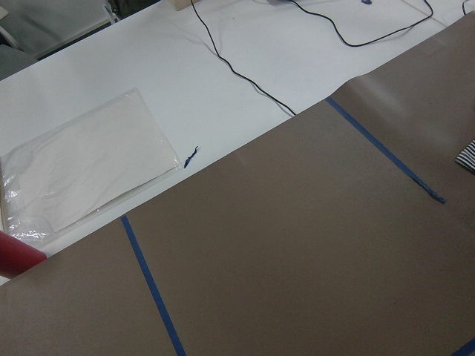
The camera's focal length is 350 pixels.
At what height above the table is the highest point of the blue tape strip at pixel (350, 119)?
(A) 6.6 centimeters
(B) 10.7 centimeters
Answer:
(B)
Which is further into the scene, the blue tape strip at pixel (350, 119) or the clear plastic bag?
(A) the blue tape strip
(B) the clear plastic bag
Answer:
(B)
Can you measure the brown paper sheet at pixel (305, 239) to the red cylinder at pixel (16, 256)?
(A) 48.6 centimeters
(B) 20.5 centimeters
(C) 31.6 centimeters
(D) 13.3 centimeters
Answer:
(A)
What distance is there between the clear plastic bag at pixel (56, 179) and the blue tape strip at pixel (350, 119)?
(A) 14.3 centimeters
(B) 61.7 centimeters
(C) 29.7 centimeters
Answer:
(B)
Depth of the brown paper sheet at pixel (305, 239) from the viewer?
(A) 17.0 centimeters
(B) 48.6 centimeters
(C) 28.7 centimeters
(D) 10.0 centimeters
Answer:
(B)
